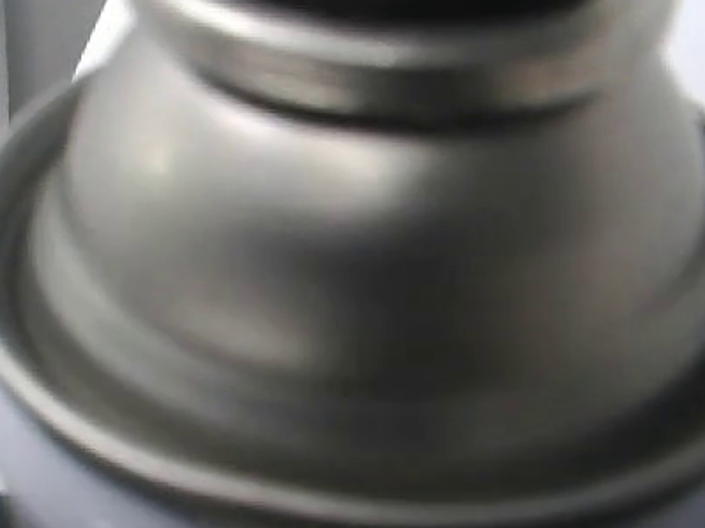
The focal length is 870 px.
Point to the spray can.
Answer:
(386, 242)

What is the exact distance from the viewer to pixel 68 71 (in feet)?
2.202

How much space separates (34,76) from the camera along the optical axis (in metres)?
0.659

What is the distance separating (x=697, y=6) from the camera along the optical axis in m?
0.196

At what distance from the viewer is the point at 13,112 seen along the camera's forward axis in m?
0.661
